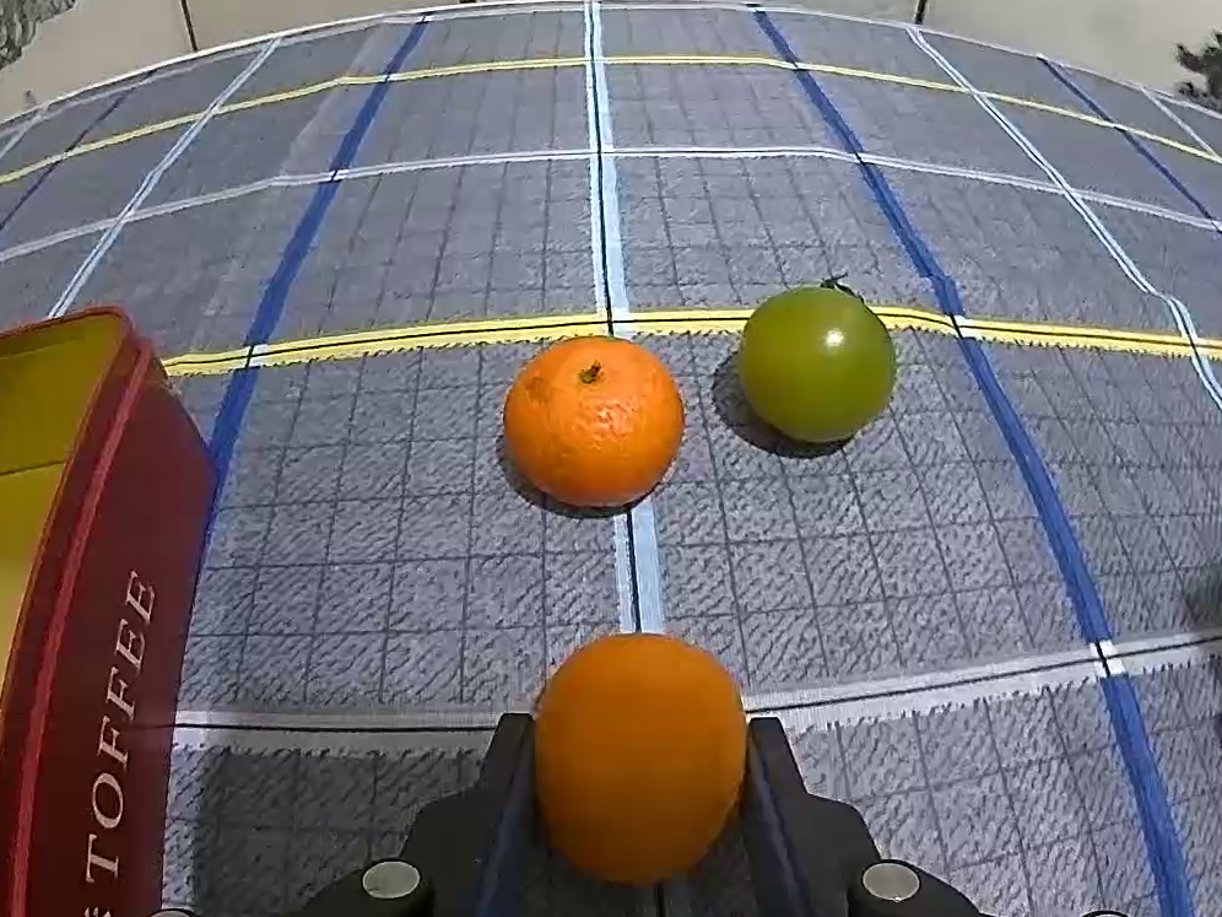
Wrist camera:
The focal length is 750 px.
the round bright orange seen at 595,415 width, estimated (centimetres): 3.7
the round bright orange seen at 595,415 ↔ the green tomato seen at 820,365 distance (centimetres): 5.0
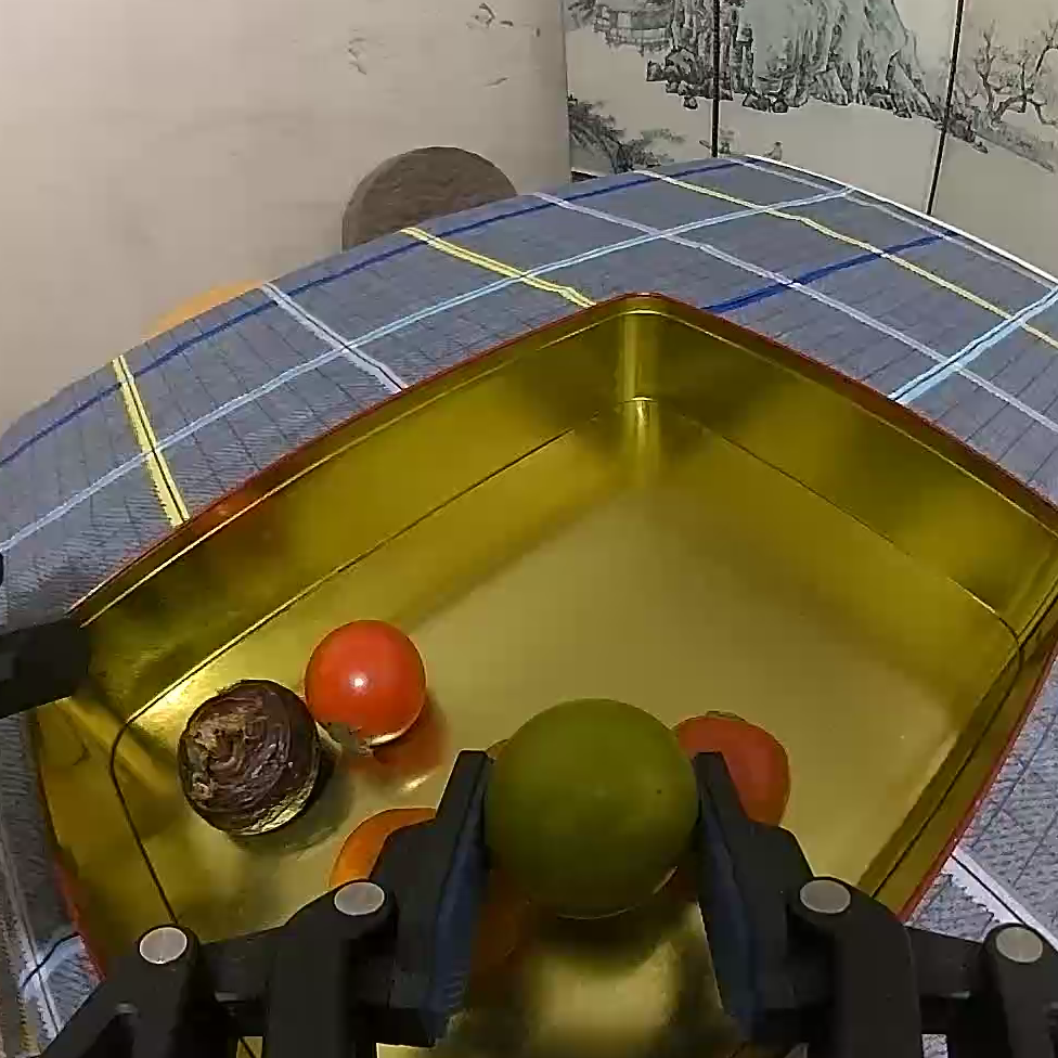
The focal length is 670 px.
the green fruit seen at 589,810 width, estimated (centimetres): 3.4
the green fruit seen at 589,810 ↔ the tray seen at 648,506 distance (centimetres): 14.1
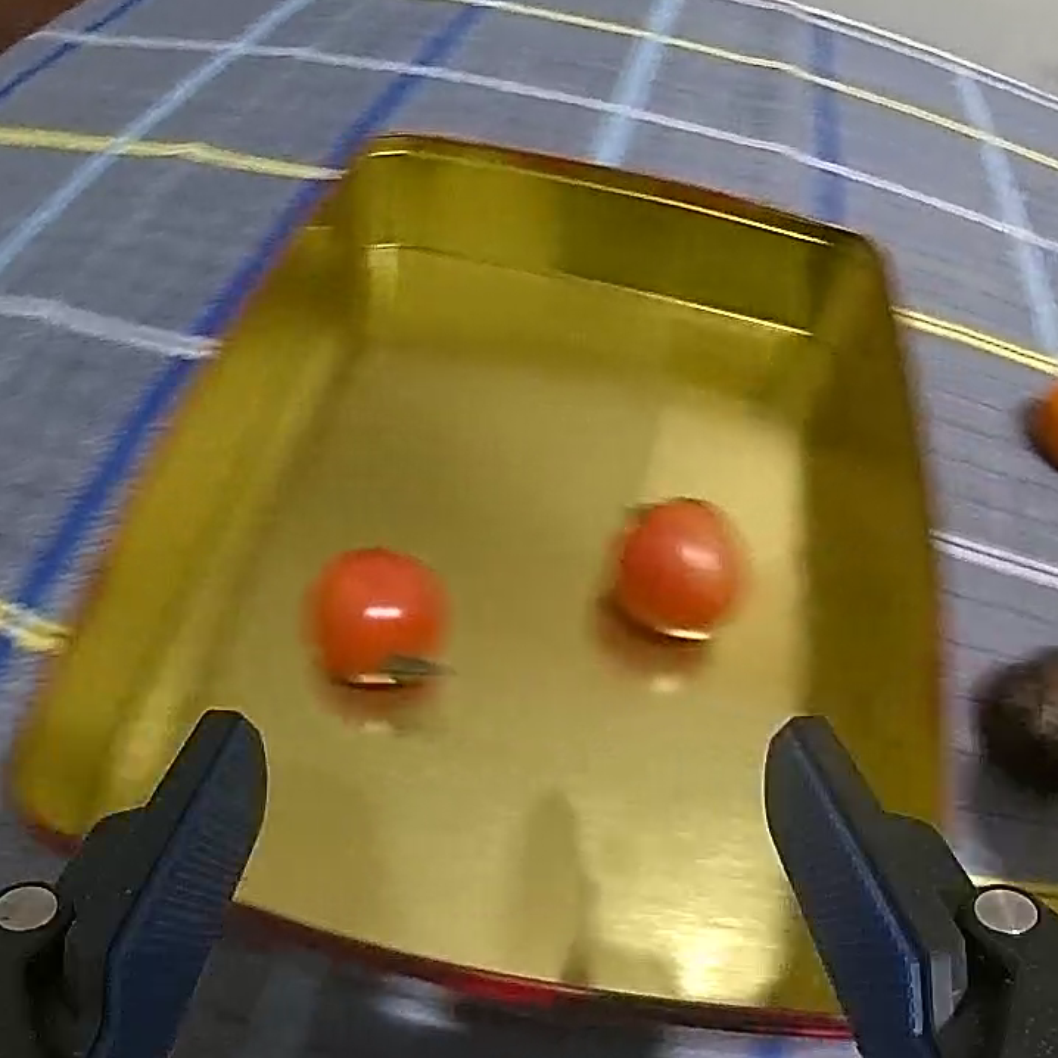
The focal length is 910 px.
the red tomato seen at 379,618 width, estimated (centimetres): 3.2
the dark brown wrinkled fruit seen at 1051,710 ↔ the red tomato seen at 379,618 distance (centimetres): 17.1
